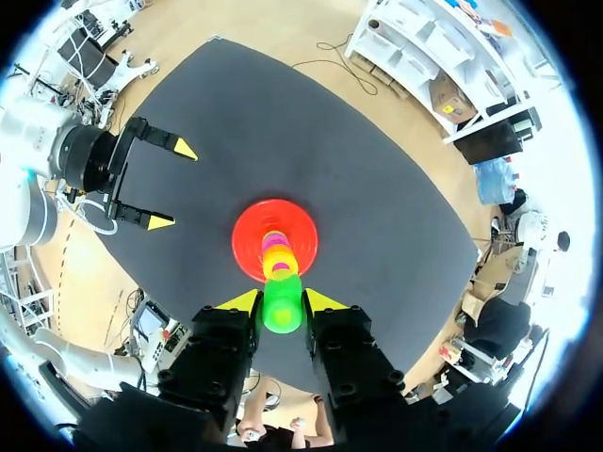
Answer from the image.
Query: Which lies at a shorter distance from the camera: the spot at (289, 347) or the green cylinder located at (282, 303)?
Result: green cylinder located at (282, 303)
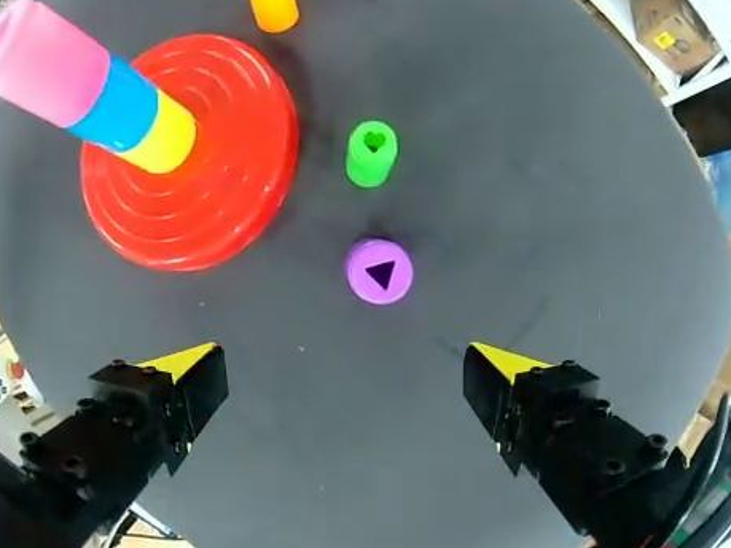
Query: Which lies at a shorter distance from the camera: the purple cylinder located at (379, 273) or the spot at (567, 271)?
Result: purple cylinder located at (379, 273)
